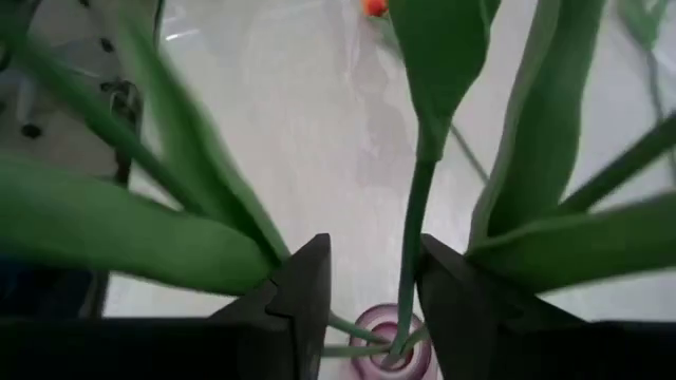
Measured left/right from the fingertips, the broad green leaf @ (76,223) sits 7.6 cm to the left.
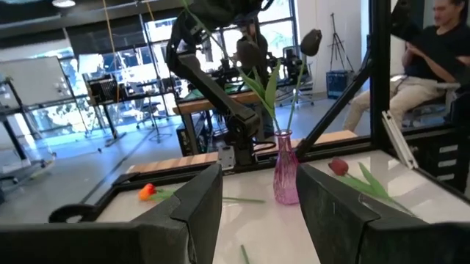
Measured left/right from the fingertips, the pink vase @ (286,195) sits 8.7 cm to the right.
